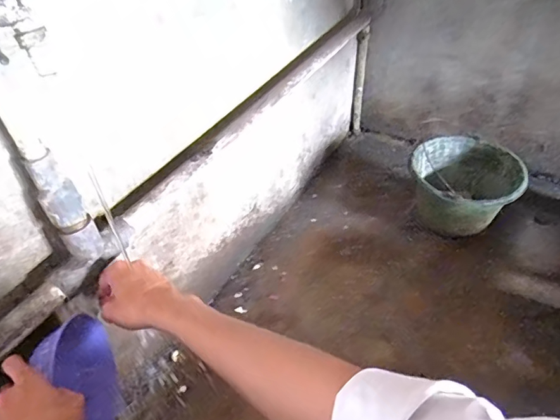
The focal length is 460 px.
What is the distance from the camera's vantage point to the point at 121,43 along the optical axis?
563mm

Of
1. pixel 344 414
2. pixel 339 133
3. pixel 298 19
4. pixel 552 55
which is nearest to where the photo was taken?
pixel 344 414

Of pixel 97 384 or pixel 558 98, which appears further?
pixel 558 98

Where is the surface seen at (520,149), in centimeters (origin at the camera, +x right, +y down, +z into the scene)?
(62.3, -15.7, 121.4)

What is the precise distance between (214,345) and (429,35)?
3.317 feet

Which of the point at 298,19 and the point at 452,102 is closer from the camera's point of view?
the point at 298,19

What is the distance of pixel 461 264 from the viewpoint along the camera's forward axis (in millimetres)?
1032

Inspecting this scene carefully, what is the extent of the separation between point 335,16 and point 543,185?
719 millimetres

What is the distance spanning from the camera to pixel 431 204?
1.128m

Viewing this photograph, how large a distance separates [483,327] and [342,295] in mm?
280

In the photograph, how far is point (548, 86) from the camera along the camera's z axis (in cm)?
107.4

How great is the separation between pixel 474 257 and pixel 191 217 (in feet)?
2.101

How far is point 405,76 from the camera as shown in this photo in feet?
4.086

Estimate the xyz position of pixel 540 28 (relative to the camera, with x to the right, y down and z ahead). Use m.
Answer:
(0.571, -0.397, 1.027)

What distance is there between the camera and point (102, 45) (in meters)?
0.543

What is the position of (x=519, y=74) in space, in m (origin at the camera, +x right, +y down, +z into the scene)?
(0.551, -0.313, 1.080)

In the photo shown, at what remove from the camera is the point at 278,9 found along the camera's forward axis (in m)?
0.856

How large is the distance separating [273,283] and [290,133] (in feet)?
1.135

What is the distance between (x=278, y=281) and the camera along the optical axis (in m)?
1.025

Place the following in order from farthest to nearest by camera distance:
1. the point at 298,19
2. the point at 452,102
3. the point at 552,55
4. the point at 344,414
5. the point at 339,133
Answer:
the point at 339,133 > the point at 452,102 > the point at 552,55 > the point at 298,19 > the point at 344,414

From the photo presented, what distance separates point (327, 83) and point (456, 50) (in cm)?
31.6

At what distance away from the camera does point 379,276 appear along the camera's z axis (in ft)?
3.322
